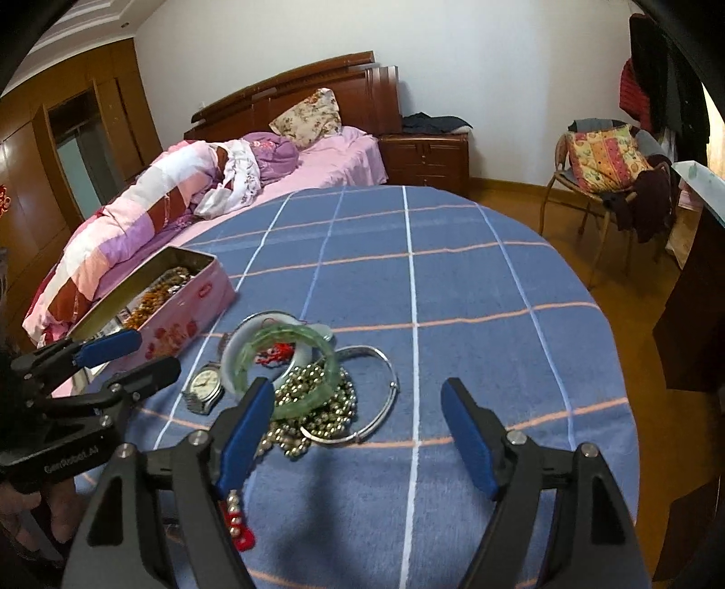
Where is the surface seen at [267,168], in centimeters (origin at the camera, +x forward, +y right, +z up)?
(105.8, -37.3, 61.4)

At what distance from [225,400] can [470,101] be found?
2.029 m

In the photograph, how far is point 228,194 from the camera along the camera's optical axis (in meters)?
0.899

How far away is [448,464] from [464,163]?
1609 millimetres

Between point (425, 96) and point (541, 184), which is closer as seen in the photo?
point (425, 96)

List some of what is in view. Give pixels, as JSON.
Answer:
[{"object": "thin silver bangle", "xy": [381, 407]}, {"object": "green bangle", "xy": [290, 362]}]

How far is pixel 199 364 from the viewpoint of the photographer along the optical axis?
211 mm

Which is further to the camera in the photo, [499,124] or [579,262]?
[499,124]

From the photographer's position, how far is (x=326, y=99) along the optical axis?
4.471ft

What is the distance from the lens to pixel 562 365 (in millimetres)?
137

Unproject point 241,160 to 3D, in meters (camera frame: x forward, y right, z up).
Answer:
(0.990, -0.477, 0.637)

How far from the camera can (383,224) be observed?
1.007 feet

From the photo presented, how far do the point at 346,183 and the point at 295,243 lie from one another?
934 millimetres

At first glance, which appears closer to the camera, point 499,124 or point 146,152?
point 499,124

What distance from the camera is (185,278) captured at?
30.7 cm

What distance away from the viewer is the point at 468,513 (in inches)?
3.87

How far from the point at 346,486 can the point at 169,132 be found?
3453mm

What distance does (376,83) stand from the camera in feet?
4.185
